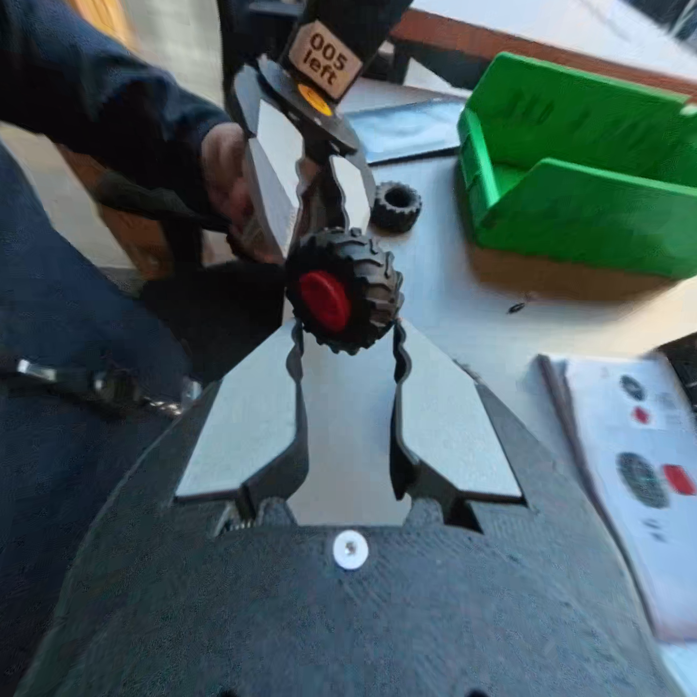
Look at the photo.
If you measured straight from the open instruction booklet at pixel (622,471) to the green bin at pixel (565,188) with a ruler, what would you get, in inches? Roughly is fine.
About 9 in.
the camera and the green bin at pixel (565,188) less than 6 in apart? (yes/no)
No.
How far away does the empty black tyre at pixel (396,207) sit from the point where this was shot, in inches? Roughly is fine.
About 13 in.
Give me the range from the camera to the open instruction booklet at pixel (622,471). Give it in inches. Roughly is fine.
About 9 in.
